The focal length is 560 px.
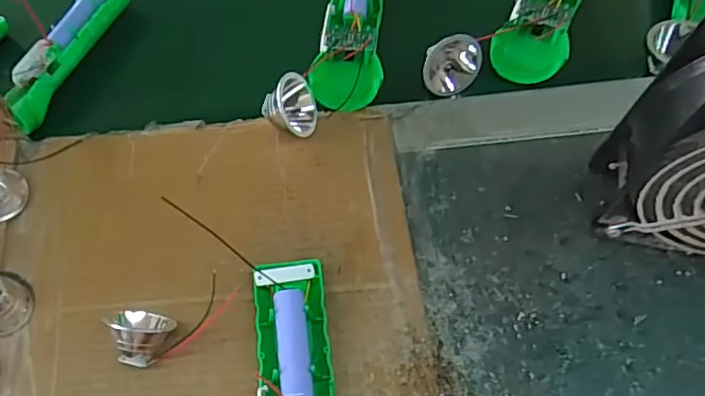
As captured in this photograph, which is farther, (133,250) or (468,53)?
(468,53)

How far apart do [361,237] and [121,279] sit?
6.27 inches

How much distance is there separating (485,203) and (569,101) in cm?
9.2

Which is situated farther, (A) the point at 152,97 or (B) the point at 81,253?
(A) the point at 152,97

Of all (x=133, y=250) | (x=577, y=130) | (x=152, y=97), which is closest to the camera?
(x=133, y=250)

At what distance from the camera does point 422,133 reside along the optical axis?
1.363 ft

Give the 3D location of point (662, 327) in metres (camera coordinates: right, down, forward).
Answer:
(0.177, 0.077, 0.360)

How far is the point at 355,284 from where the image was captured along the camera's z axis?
1.173 ft

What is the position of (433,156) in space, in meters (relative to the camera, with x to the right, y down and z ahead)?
(0.053, -0.028, 0.406)

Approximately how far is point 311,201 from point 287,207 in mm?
17

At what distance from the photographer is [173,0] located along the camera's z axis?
0.864m

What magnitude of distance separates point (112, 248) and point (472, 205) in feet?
0.793

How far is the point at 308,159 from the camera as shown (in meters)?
0.393

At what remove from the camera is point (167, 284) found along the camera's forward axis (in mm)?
346

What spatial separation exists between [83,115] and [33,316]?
1.918 ft

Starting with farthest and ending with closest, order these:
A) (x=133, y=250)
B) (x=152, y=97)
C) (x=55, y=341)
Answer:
(x=152, y=97) > (x=133, y=250) > (x=55, y=341)

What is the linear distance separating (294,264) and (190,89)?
64.5cm

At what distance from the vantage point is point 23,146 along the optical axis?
0.380 metres

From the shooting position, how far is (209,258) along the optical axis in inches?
14.01

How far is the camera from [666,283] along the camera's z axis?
14.65 inches

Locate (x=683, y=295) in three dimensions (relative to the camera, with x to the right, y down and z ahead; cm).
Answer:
(19.2, 5.9, 37.0)

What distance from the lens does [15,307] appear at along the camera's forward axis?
0.322m

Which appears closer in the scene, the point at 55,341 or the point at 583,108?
the point at 55,341
